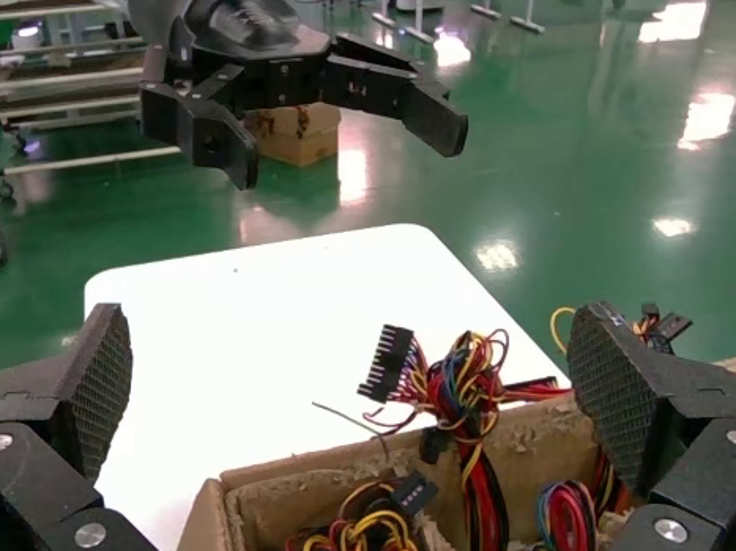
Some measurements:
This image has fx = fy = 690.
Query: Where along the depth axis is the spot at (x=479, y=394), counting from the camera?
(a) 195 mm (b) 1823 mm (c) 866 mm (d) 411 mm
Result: d
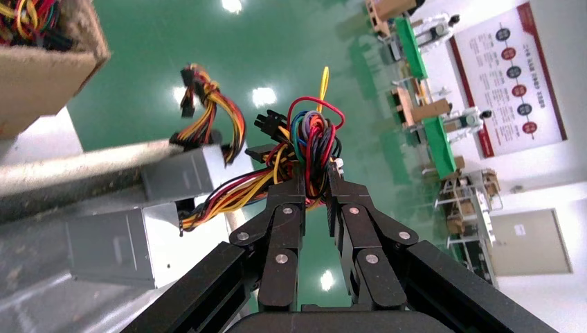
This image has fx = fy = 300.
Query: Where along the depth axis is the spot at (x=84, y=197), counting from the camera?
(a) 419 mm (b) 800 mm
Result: a
